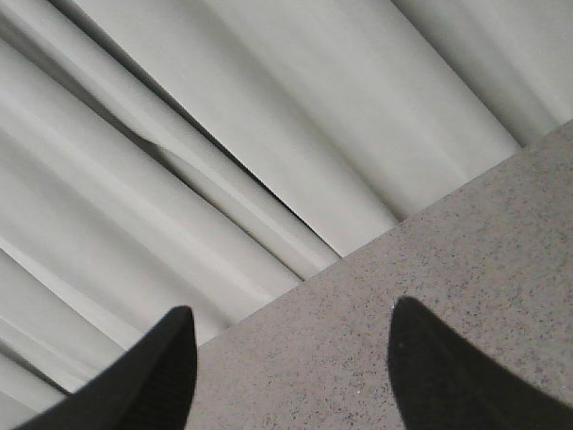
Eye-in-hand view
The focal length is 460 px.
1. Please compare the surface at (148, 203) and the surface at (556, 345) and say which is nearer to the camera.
surface at (556, 345)
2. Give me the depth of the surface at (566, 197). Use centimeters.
41.8
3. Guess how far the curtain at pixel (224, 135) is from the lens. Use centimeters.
56.2
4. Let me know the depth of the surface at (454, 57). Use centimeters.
49.9
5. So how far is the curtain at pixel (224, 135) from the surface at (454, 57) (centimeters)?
27.5
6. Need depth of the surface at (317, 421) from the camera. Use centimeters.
45.0
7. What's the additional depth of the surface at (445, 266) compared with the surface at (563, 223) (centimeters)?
7.2
